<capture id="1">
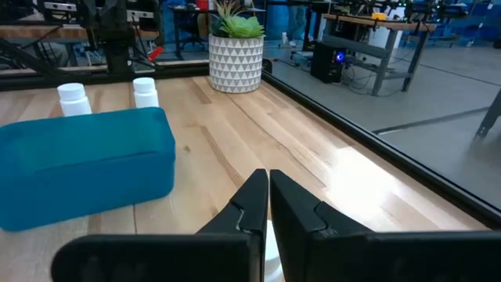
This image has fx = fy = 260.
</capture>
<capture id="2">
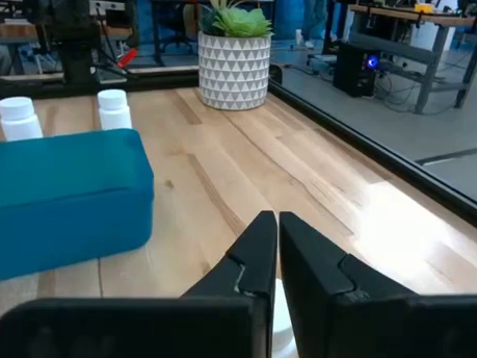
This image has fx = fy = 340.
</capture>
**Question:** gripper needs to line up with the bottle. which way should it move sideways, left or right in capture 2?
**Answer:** left

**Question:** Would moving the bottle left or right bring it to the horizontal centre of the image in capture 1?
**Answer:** right

